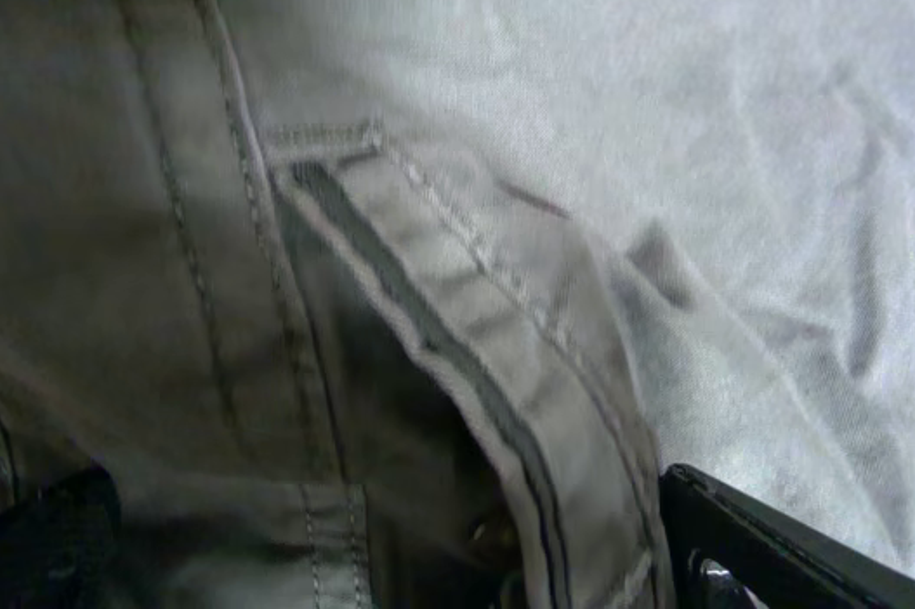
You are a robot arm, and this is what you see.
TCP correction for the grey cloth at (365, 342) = Left: 0.3 cm, then up: 1.4 cm
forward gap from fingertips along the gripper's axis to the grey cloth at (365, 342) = 2.7 cm
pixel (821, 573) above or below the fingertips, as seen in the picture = Below
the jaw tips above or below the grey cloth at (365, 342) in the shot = Below
